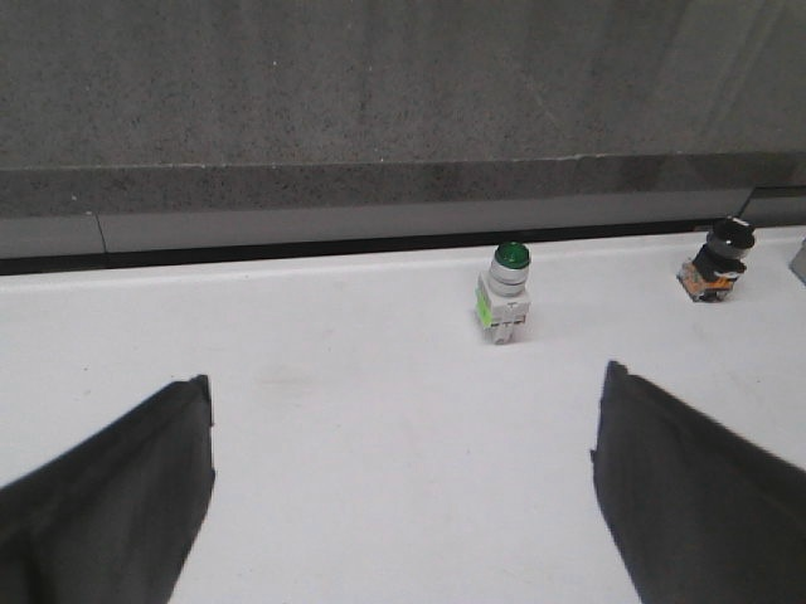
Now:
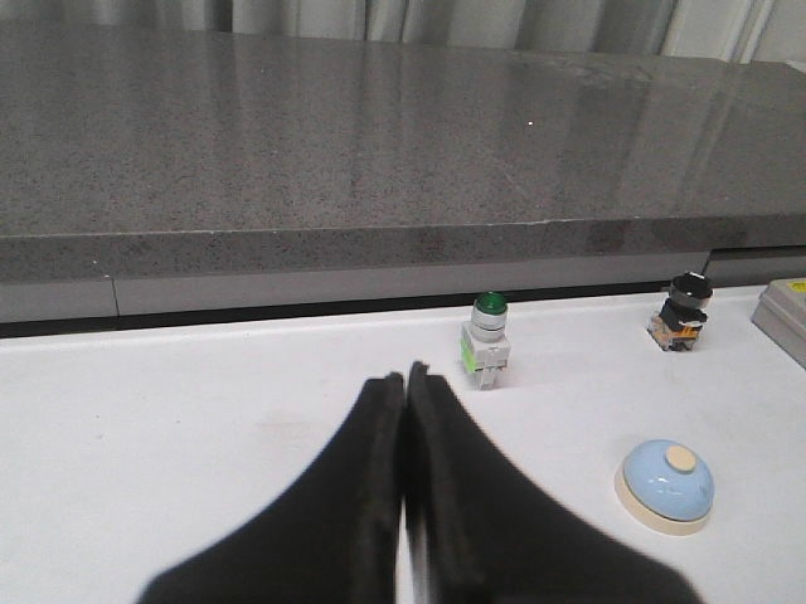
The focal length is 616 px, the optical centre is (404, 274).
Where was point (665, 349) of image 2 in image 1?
[695, 299]
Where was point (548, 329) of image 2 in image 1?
[570, 273]
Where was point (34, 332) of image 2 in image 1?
[16, 269]
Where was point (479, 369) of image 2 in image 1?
[495, 324]
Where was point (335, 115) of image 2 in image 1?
[343, 16]
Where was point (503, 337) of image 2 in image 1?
[523, 292]
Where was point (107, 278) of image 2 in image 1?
[90, 215]
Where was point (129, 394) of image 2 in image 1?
[119, 343]
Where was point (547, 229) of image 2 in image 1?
[578, 166]
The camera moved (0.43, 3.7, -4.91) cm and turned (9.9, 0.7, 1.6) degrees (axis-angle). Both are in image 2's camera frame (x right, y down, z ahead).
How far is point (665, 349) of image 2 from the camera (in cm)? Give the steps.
Match in image 1: (695, 299)
Lens distortion: small
With the camera's turn undone = (695, 299) rotated by (-9.9, -0.7, -1.6) degrees = (694, 399)
Disparity in y = 399 - 349 = 50 px
Pixels from centre = 399 - 274 = 125 px
Depth = (focal length × move down - pixels from centre × move ahead) / disparity = (616 × 3.7 - 125 × (-4.91)) / 50 = (2279.2 - (-613.75)) / 50 = 2892.95 / 50 = 57.9 cm
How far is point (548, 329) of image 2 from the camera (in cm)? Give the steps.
Match in image 1: (570, 273)
Lens distortion: small
With the camera's turn undone = (570, 273) rotated by (-9.9, -0.7, -1.6) degrees = (566, 376)
Disparity in y = 376 - 329 = 47 px
Pixels from centre = 376 - 274 = 102 px
Depth = (focal length × move down - pixels from centre × move ahead) / disparity = (616 × 3.7 - 102 × (-4.91)) / 47 = (2279.2 - (-500.82)) / 47 = 2780.02 / 47 = 59.1 cm
